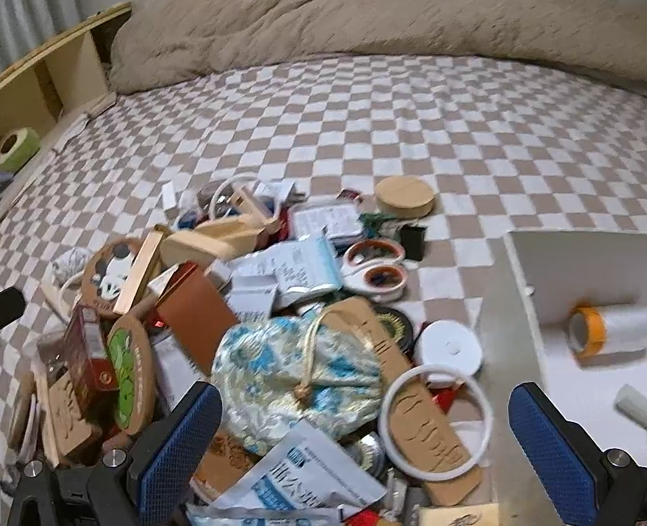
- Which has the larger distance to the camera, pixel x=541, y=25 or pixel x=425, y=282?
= pixel x=541, y=25
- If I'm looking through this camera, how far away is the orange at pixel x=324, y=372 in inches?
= no orange visible
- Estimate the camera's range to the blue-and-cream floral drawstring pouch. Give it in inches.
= 7.1
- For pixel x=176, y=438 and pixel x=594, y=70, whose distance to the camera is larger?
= pixel x=594, y=70
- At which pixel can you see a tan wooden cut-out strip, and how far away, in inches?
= x=419, y=427, 7.4 inches
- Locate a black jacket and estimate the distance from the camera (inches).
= no black jacket visible
